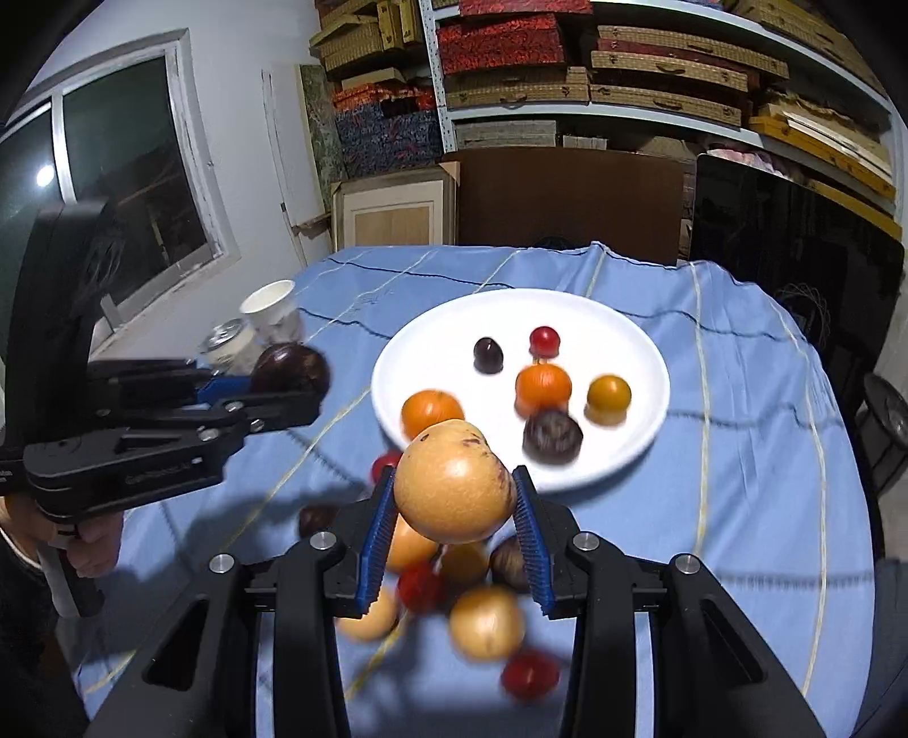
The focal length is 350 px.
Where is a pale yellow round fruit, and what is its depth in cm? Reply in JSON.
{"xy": [454, 483], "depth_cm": 9.6}
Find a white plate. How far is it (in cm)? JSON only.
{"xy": [625, 352], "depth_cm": 31.0}
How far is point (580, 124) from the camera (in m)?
0.93
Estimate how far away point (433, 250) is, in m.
0.61
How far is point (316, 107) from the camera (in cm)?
114.5
